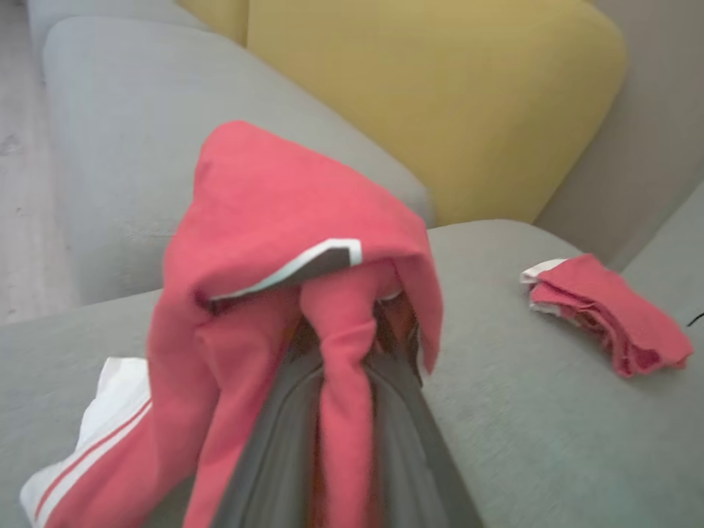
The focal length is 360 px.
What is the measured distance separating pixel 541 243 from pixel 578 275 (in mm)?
191

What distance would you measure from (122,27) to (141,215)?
85.8 centimetres

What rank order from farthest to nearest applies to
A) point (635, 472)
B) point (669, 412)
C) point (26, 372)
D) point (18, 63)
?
point (18, 63) > point (669, 412) > point (635, 472) > point (26, 372)

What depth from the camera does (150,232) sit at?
1.322 feet

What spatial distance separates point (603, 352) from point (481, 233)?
23.5cm

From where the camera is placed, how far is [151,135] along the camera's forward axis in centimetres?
52.0

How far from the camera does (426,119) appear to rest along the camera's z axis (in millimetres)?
729

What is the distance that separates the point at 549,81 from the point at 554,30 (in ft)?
0.24

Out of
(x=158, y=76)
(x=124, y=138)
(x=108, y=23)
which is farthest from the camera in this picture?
(x=108, y=23)

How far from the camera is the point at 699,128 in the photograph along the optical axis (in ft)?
2.05

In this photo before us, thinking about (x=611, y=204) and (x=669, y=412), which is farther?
(x=611, y=204)

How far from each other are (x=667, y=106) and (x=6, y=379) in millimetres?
981

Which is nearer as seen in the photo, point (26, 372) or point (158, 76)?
point (26, 372)

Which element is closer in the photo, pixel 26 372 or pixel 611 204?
pixel 26 372

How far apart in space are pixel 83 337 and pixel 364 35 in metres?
0.85

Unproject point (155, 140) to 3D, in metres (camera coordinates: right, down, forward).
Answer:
(-0.283, -0.178, 0.512)

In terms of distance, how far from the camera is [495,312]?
0.37 meters

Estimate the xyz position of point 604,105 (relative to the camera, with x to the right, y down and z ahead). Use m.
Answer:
(0.482, -0.301, 0.693)

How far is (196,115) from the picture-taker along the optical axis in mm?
594

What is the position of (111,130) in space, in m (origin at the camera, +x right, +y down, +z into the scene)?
(-0.356, -0.198, 0.521)

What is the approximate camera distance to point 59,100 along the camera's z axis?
0.65m

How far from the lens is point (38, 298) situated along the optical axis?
2.181 feet

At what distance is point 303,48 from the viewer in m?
1.04
